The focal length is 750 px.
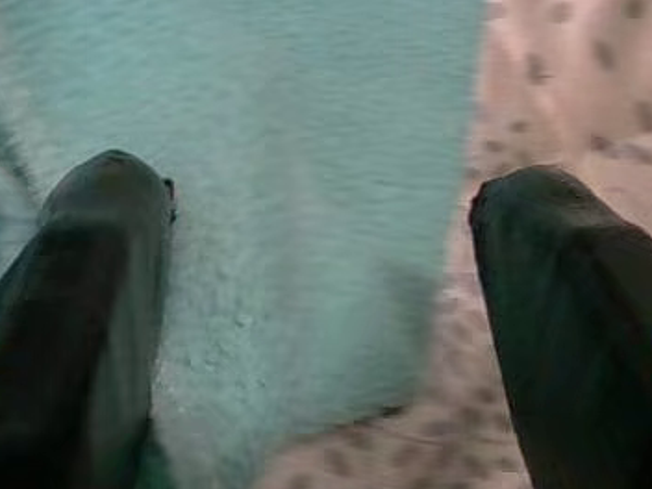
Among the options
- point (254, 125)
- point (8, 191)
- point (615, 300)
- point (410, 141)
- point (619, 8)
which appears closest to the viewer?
point (615, 300)

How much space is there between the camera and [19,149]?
3.78 inches

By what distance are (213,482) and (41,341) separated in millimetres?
44

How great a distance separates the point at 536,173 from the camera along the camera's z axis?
106 mm

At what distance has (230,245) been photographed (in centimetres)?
10.6

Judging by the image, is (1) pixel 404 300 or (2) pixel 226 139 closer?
(2) pixel 226 139

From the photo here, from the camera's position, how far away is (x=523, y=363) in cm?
9.6

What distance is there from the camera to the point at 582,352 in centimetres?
7.2

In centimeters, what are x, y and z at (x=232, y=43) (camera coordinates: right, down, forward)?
(-1.6, -3.3, 12.3)

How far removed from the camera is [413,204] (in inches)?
5.42

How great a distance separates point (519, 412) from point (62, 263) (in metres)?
0.061

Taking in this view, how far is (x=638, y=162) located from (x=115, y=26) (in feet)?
0.392

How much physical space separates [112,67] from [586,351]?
7.4 cm

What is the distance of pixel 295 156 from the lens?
12.6 cm

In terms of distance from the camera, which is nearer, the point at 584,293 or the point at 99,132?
the point at 584,293

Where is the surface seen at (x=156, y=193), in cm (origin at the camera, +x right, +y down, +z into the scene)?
(-2.2, -0.6, 9.5)

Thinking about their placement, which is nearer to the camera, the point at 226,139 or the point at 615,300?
the point at 615,300

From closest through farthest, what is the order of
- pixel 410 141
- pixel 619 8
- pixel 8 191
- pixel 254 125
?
pixel 8 191 < pixel 254 125 < pixel 410 141 < pixel 619 8

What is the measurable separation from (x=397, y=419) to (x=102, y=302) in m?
0.069

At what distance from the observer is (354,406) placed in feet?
0.394

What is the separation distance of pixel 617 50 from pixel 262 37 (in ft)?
0.312

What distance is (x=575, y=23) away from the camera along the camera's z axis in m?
0.181

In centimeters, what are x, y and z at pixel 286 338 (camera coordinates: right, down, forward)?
(-0.6, 1.3, 10.9)
